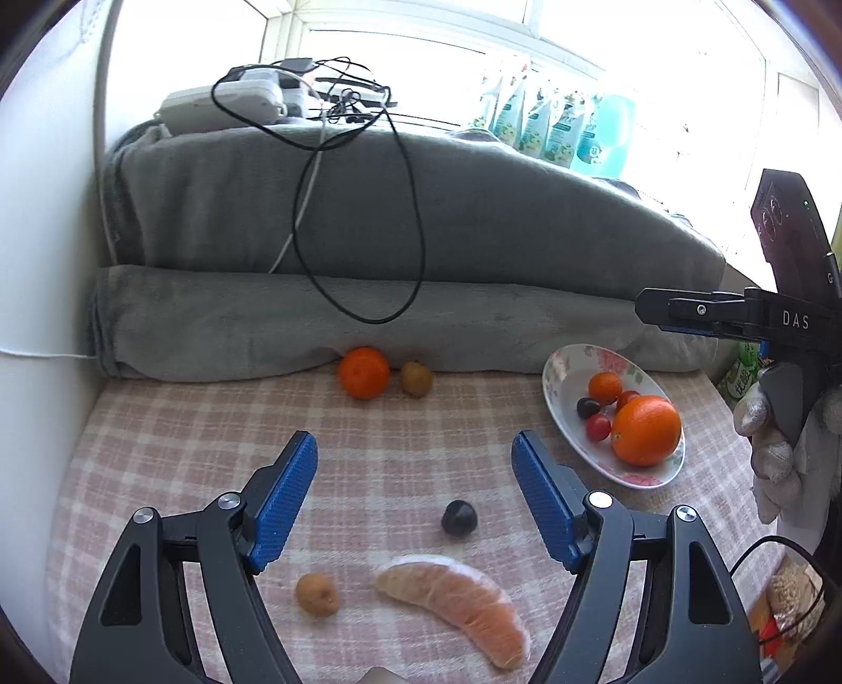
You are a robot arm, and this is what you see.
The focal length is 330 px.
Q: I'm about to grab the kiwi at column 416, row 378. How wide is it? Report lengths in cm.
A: 2.8 centimetres
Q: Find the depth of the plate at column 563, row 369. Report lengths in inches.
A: 11.9 inches
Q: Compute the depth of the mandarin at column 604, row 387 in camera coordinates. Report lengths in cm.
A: 28.1 centimetres
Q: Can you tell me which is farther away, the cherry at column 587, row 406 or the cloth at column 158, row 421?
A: the cherry
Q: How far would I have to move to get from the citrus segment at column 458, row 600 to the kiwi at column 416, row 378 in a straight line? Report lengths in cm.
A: 17.6 centimetres
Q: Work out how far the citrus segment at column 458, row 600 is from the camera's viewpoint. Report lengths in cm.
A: 14.3 centimetres
